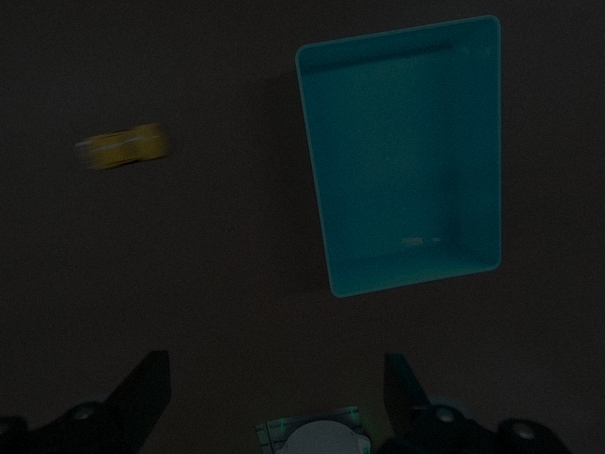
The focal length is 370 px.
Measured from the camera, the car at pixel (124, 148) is 517 millimetres away.
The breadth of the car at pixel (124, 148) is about 46 millimetres.
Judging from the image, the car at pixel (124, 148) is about 136 millimetres long.
